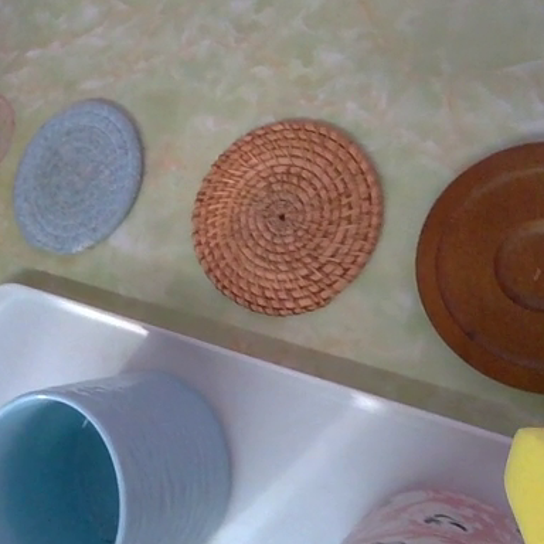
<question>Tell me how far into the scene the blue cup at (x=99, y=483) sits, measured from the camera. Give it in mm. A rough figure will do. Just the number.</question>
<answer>313</answer>
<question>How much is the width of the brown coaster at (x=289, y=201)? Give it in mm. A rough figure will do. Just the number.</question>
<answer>107</answer>
